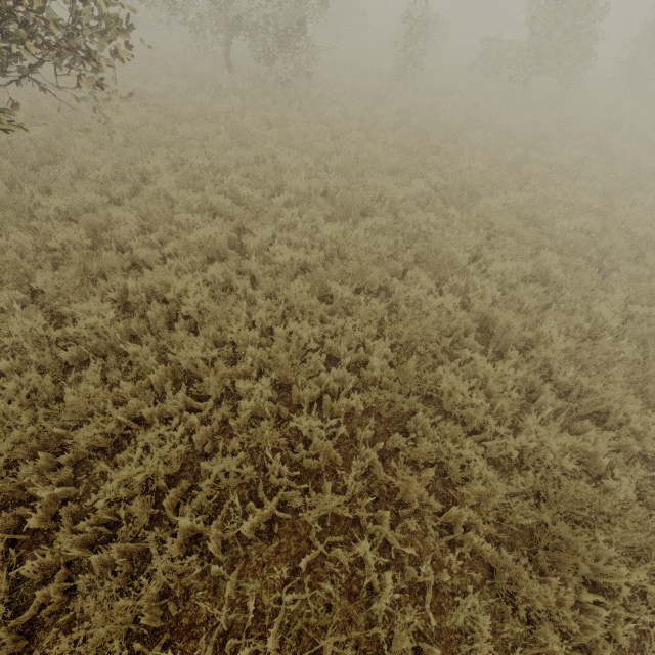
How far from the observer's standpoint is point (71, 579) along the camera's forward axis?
3041 millimetres

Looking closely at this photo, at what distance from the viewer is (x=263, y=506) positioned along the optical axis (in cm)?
357

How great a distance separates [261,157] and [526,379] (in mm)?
8235

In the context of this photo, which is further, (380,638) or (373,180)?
(373,180)

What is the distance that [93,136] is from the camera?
890 cm

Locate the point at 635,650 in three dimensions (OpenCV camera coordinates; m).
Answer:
(2.82, 2.96, 3.01)

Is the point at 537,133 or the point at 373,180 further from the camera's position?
the point at 537,133

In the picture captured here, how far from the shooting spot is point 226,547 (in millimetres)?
3299

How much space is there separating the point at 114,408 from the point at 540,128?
16.8 metres

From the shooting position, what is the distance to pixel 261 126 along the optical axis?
10.9 metres

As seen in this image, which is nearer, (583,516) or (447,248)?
(583,516)

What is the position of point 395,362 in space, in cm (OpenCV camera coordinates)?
(103, 53, 494)

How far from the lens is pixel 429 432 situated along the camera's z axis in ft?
13.5

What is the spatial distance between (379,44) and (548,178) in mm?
23859

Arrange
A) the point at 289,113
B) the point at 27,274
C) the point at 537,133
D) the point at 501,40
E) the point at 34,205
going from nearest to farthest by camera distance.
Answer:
the point at 27,274, the point at 34,205, the point at 289,113, the point at 537,133, the point at 501,40

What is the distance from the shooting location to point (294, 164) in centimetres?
847

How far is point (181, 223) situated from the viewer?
21.6 ft

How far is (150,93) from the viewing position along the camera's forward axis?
11930 millimetres

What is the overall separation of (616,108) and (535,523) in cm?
2290

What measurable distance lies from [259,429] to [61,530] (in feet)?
6.99

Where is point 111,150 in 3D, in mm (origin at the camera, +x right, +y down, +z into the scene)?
(-5721, -4666, 8656)

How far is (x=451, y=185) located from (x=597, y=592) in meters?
8.41

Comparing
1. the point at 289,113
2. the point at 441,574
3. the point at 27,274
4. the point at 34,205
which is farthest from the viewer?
the point at 289,113
